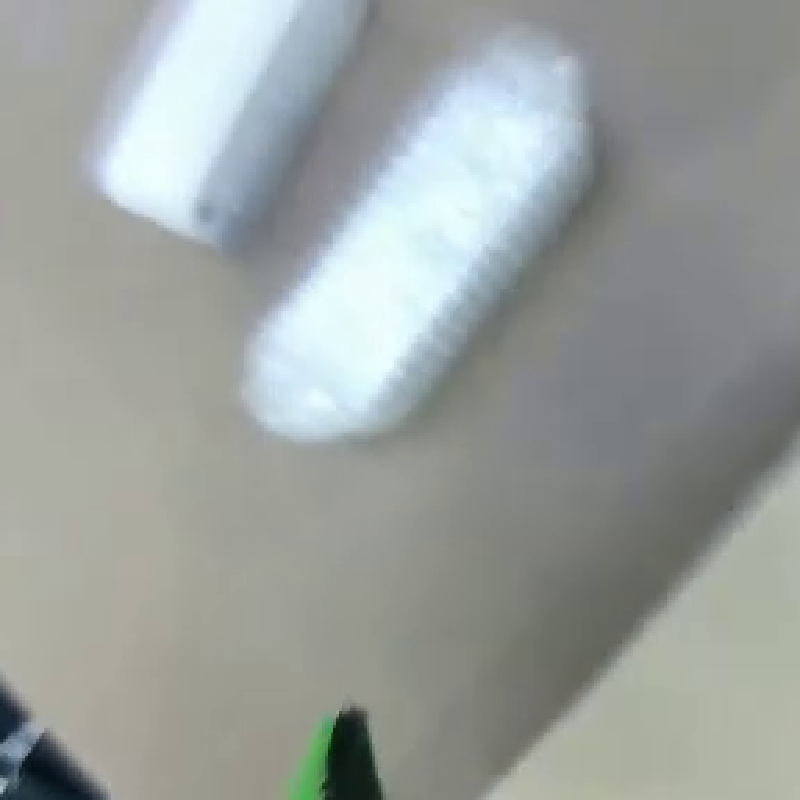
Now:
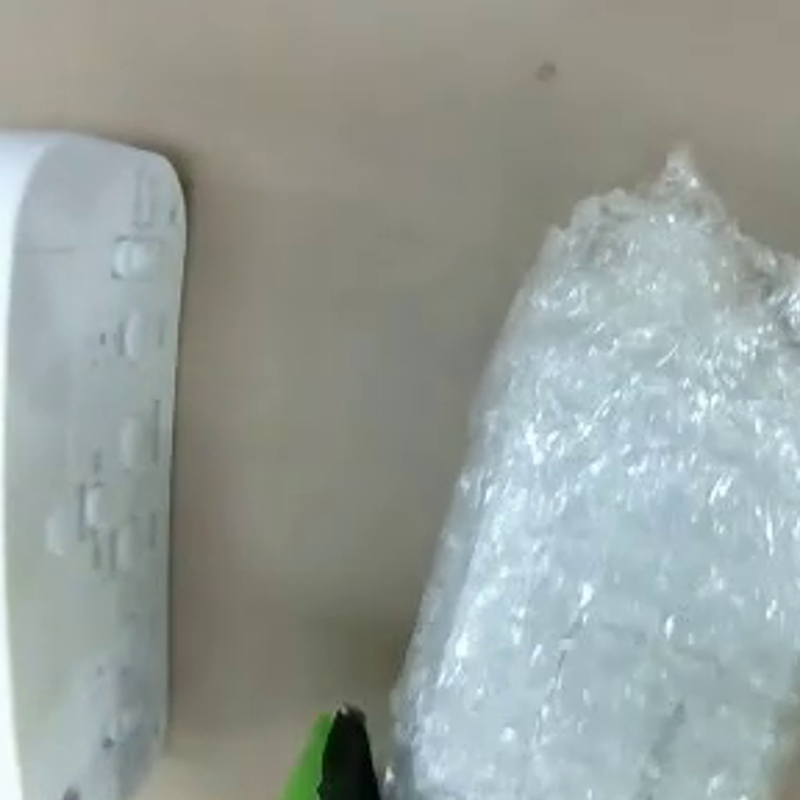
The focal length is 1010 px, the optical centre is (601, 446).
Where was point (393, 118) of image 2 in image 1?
[472, 15]
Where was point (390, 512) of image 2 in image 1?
hidden
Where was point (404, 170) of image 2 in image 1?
[468, 38]
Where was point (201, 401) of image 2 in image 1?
[339, 101]
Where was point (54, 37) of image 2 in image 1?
out of view
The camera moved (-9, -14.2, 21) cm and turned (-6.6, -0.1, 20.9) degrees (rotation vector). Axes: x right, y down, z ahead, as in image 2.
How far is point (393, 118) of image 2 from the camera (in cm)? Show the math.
Match in image 1: (472, 15)
Lens distortion: too large to triangulate
Depth ≈ 19.6 cm
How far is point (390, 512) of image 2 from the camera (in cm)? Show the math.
Match in image 1: hidden, so can't triangulate
Depth ≈ 20.7 cm
